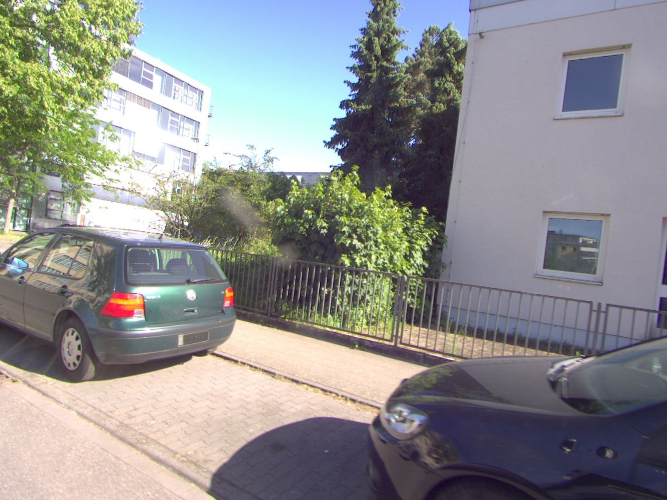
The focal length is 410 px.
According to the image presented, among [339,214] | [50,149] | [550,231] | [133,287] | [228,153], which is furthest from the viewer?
[50,149]

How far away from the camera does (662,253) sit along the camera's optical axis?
876cm

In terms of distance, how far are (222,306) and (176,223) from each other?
1103 centimetres

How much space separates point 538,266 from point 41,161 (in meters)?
31.1

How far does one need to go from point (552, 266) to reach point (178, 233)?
12.6 metres

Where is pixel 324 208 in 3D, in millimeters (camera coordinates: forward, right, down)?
(7180, -152, -702)

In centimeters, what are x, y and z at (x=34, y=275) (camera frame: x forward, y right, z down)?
(447, -325, 27)

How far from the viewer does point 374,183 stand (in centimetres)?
1374

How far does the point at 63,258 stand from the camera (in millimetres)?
4642

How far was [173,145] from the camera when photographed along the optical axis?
42.3 m

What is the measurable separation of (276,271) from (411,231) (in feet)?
12.3

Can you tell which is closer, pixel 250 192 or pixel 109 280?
pixel 109 280

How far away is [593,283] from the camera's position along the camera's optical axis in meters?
9.10

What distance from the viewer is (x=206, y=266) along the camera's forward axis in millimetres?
4903

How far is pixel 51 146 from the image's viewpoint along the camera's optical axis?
82.9ft

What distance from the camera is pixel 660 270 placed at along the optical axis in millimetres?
8739

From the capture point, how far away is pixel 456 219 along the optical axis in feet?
35.4

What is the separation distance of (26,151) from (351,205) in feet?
93.3

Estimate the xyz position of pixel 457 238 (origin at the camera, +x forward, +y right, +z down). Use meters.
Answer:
(10.75, 3.22, -0.30)

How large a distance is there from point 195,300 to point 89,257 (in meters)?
1.10

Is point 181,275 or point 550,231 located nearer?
point 181,275

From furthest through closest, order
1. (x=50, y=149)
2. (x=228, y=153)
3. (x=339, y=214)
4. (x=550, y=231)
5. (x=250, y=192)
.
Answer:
(x=50, y=149), (x=250, y=192), (x=228, y=153), (x=550, y=231), (x=339, y=214)

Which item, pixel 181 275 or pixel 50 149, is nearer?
pixel 181 275
